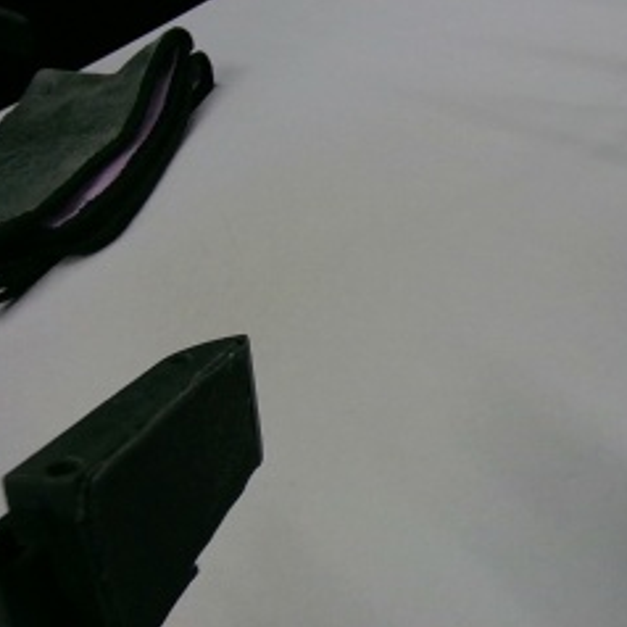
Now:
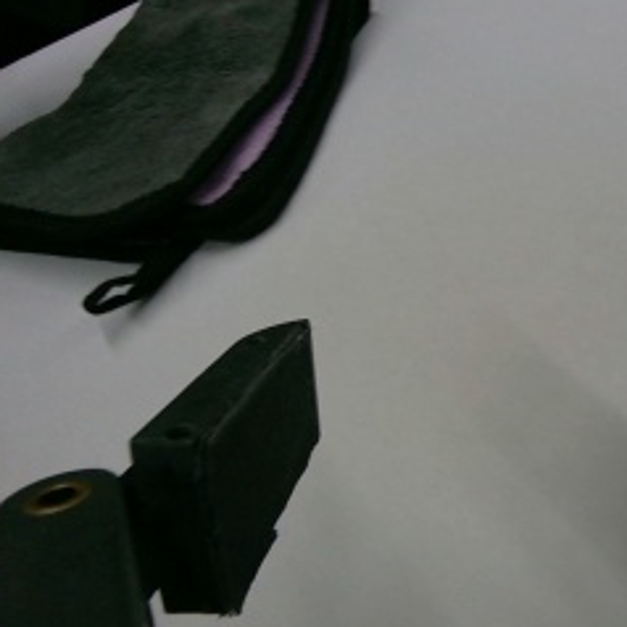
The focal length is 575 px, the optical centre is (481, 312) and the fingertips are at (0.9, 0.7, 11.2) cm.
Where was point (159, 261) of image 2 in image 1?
[24, 274]
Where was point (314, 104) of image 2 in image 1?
[157, 149]
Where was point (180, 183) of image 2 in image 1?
[34, 212]
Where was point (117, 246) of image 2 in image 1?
out of view
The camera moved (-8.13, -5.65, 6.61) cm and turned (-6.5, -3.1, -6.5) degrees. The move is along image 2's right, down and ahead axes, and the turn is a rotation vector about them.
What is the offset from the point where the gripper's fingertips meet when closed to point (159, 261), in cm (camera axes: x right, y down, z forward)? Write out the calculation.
Match in image 1: (24, 274)
Lens distortion: small
With the camera's turn undone = (24, 274) rotated by (6.5, 3.1, 6.5) degrees = (75, 162)
Disparity in y = 162 - 261 = -99 px
Pixels from centre = 162 - 312 = -150 px
Depth = (focal length * move down - pixels from centre * move ahead) / disparity = (575 * (-5.65) - (-150) * 6.61) / (-99) = (-3248.75 - (-991.5)) / (-99) = -2257.25 / (-99) = 22.8 cm
Right of the camera = (x - centre x) * depth / focal length = (159 - 481) * 22.8 / 575 = -12.8 cm
Down from the camera = (y - centre y) * depth / focal length = (261 - 312) * 22.8 / 575 = -2.0 cm
Offset = (right, down, depth) - fingertips = (-12.8, -2.0, 22.8) - (0.9, 0.7, 11.2) = (-13.7, -2.7, 11.6) cm
Would closing now pinch that exact spot? no
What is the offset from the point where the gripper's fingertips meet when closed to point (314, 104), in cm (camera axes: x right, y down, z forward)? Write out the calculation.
Match in image 1: (157, 149)
Lens distortion: small
With the camera's turn undone = (157, 149) rotated by (6.5, 3.1, 6.5) degrees = (208, 47)
Disparity in x = 208 - 314 = -106 px
Pixels from centre = 208 - 481 = -273 px
Depth = (focal length * move right - pixels from centre * move ahead) / disparity = (575 * (-8.13) - (-273) * 6.61) / (-106) = (-4674.75 - (-1804.53)) / (-106) = -2870.22 / (-106) = 27.1 cm
Right of the camera = (x - centre x) * depth / focal length = (314 - 481) * 27.1 / 575 = -7.9 cm
Down from the camera = (y - centre y) * depth / focal length = (104 - 312) * 27.1 / 575 = -9.8 cm
Offset = (right, down, depth) - fingertips = (-7.9, -9.8, 27.1) - (0.9, 0.7, 11.2) = (-8.8, -10.5, 15.9) cm
Would closing now pinch that exact spot? no
